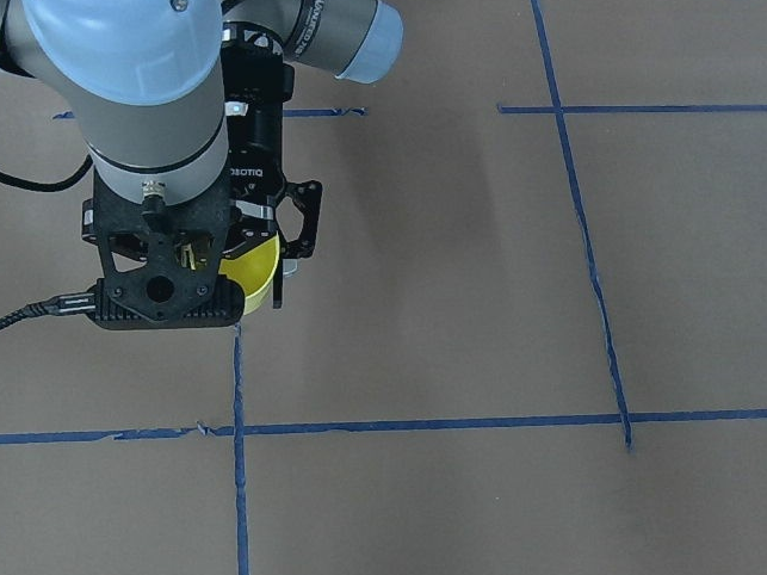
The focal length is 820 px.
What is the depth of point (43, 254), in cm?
90.5
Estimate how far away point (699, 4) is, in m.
1.110
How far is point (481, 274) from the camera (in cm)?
92.1
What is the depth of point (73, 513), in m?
0.791
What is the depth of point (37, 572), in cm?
77.0
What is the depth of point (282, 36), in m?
0.694
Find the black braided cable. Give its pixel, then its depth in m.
(67, 303), 0.446 m
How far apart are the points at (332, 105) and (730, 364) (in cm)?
54.2
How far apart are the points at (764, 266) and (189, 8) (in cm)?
84.9
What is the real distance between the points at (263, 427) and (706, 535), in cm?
45.2
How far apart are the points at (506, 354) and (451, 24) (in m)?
0.464
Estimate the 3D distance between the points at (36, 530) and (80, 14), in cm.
59.0
